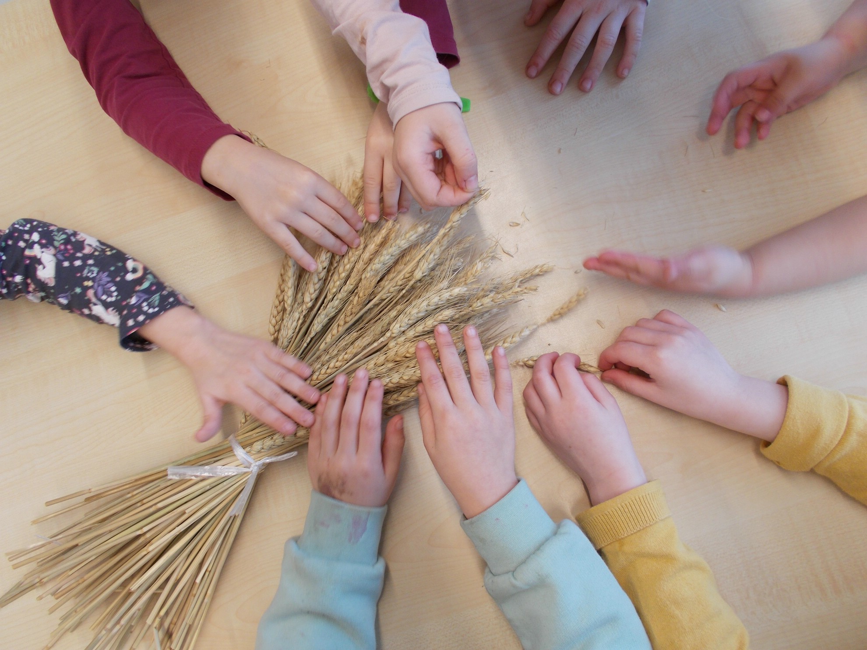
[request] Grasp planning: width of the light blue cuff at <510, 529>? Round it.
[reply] Roughly 5 cm
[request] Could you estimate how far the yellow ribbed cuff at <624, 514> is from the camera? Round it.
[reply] Roughly 39 cm
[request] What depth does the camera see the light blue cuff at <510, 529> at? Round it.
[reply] Roughly 38 cm
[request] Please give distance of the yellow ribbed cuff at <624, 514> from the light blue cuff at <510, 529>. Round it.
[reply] Roughly 8 cm
